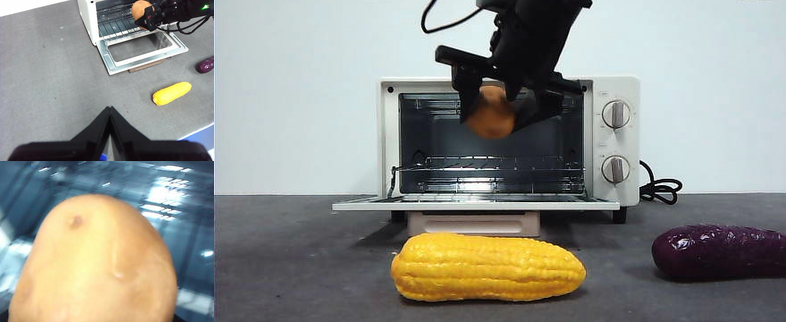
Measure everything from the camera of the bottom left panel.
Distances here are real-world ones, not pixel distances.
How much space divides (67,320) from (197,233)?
23.0cm

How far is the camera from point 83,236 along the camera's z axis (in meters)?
0.086

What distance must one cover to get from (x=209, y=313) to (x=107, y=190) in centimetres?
15.7

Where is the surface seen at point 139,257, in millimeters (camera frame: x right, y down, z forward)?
(10, 5, 87)

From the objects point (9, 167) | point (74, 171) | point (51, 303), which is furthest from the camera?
point (74, 171)

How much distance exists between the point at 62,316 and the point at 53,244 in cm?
2.4

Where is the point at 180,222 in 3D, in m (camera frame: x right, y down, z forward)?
(0.073, -0.018, 0.283)

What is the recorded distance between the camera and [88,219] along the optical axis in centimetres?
9.0

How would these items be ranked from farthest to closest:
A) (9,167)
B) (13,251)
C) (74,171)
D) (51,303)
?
(74,171) → (13,251) → (9,167) → (51,303)

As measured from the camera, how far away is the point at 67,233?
0.290 feet

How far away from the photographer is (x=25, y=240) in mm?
257

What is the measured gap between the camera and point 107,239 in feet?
0.280

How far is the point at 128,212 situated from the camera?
0.096 metres

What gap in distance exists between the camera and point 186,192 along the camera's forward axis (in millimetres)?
282

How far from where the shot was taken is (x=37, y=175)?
0.259m

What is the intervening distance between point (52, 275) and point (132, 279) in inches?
0.95

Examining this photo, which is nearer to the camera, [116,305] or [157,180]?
[116,305]

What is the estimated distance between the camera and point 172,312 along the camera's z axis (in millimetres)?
96

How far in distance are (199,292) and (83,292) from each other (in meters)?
0.156

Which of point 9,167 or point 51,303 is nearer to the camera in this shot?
point 51,303

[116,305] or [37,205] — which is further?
[37,205]

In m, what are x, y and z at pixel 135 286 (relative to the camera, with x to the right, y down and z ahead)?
(0.008, 0.014, 0.083)

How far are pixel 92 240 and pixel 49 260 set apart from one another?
0.015 metres
